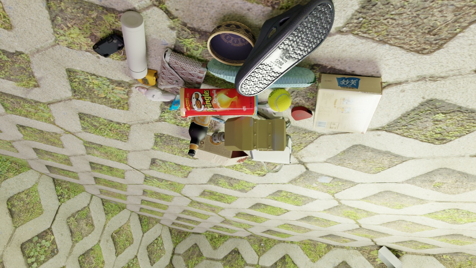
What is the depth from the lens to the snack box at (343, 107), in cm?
93.1
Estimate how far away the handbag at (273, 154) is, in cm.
127.1
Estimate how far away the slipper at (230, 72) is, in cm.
85.4
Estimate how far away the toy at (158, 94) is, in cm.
107.5
